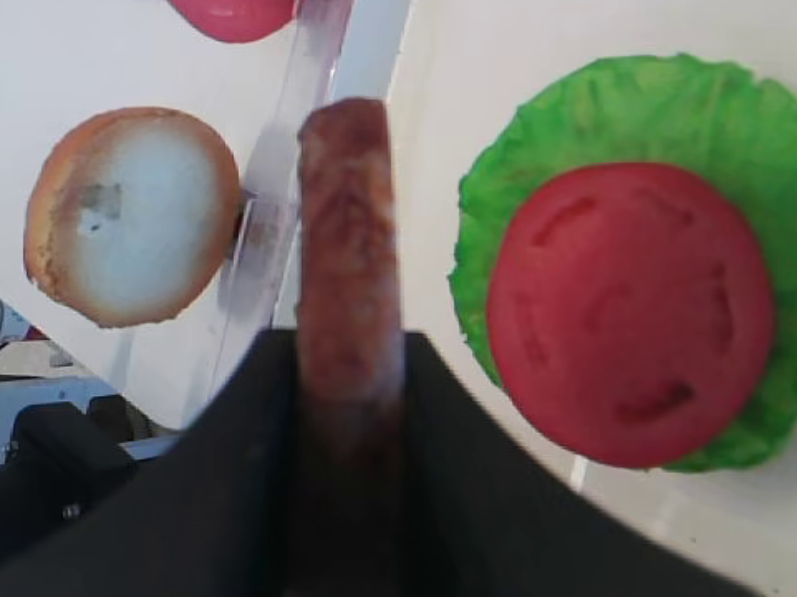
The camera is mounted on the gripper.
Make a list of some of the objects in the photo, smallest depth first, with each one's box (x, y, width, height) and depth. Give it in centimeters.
red tomato slice: [487, 164, 288, 304]; 22.1 cm
bread bun: [23, 108, 217, 219]; 32.8 cm

